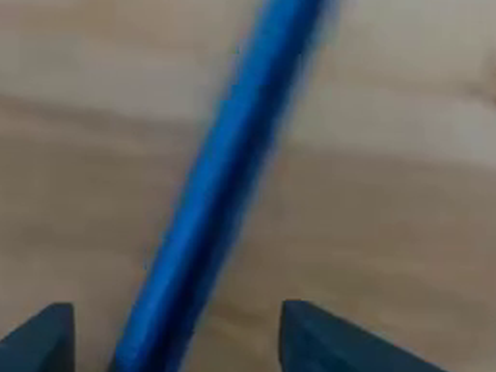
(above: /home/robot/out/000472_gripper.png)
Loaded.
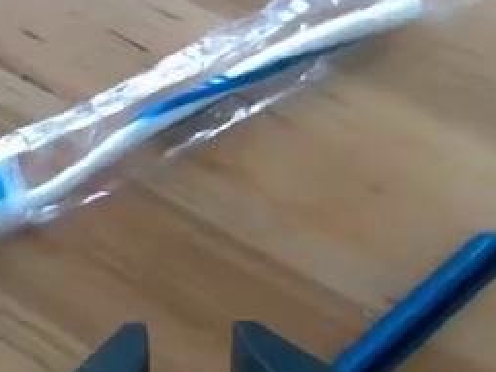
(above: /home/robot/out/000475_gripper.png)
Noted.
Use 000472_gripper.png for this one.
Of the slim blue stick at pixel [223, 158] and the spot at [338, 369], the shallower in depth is the spot at [338, 369].
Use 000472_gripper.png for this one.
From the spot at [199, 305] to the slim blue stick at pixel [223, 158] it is 2.7 centimeters.
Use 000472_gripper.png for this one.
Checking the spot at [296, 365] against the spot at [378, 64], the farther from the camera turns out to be the spot at [378, 64].
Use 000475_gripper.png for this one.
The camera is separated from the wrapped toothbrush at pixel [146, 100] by 18.8 centimeters.
